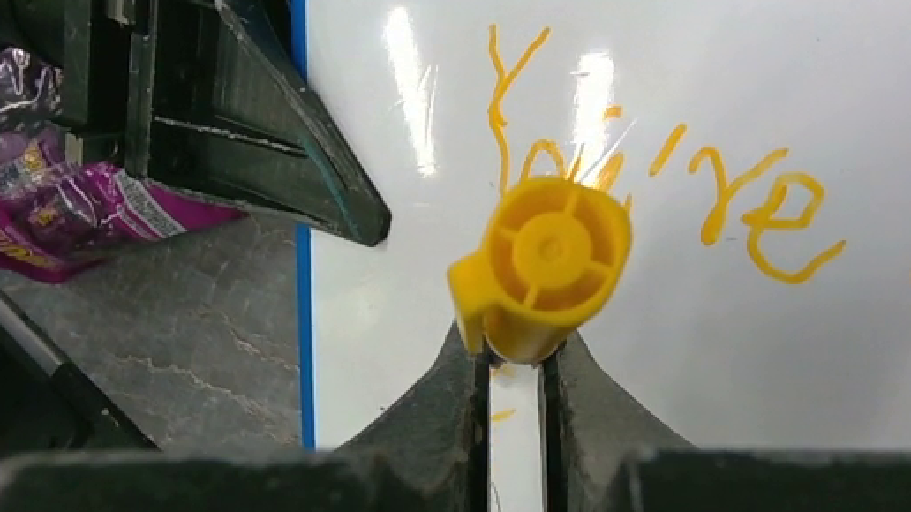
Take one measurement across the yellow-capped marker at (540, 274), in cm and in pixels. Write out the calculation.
Actual span ≈ 1.4 cm
Edge pixels: (486, 234), (594, 314)
Span in the image = √((594 − 486)² + (314 − 234)²) = 134 px
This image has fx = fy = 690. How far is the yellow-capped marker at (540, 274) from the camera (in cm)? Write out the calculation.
Distance = focal length × actual span / span in the image = 690 × 1.4 / 134 = 7.2 cm
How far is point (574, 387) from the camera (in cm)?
10.2
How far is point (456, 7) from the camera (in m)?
0.198
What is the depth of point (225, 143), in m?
0.230
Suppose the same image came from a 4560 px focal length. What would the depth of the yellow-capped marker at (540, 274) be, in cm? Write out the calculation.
Distance = focal length × actual span / span in the image = 4560 × 1.4 / 134 = 47.6 cm
